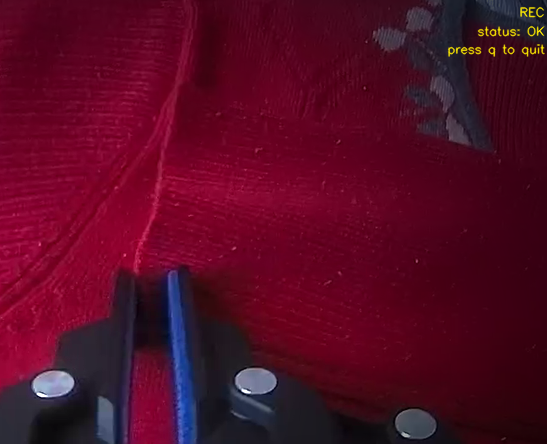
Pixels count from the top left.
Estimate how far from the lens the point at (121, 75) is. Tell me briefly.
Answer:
The camera is 14.0 cm from the point at (121, 75).
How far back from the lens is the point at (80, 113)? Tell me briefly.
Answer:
It's 13.2 cm away.
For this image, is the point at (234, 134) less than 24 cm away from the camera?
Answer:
Yes.
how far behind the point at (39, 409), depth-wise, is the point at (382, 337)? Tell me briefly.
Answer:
I'd say 7.2 cm.
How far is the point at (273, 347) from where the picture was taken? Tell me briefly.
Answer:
I'd say 13.1 cm.
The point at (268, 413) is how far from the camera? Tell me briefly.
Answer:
Looks like 7.7 cm.
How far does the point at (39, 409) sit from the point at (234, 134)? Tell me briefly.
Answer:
Somewhere around 9.6 cm.
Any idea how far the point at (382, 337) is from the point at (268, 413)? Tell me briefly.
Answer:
Roughly 7.1 cm in a straight line.
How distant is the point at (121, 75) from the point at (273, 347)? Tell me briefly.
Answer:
8.7 cm
